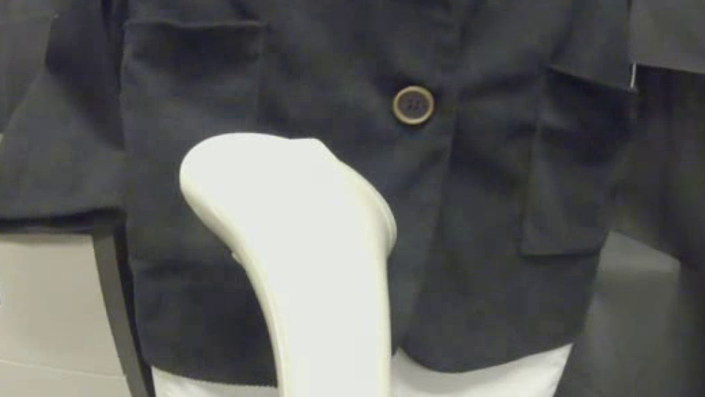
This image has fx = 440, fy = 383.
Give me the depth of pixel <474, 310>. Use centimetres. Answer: About 28.5 centimetres
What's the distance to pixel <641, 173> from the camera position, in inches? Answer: About 30.6 inches
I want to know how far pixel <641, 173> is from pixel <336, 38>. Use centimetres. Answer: About 82.4 centimetres
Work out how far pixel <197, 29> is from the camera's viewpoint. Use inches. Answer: About 8.4 inches
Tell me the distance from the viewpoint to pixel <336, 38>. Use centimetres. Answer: About 23.5 centimetres
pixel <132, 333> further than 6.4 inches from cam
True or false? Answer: True
